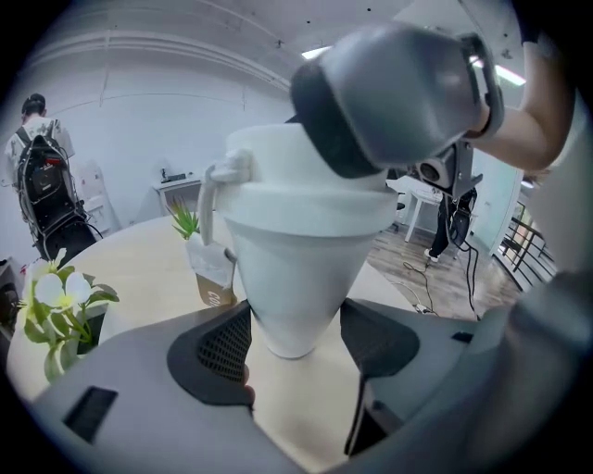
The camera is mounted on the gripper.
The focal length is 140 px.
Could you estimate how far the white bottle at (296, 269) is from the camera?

Roughly 1.8 inches

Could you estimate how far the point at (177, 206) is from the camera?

Roughly 8.7 inches

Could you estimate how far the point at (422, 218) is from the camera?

Roughly 90.8 inches

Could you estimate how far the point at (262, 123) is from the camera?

Roughly 105.2 inches

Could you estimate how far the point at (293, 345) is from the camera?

Roughly 3.9 inches

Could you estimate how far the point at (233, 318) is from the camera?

Roughly 2.5 inches

